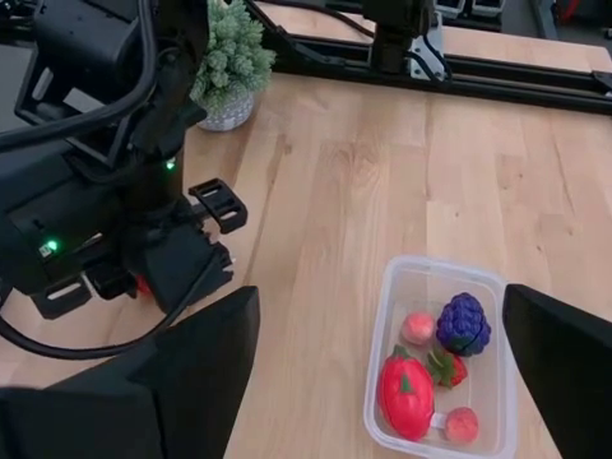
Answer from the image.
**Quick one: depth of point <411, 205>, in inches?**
19.4 in

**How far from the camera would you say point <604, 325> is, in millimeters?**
75 mm

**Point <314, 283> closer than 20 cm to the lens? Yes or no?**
no

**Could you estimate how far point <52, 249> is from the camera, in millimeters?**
232 mm

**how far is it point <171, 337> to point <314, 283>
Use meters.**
0.363 m

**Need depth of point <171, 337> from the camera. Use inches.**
3.0 in

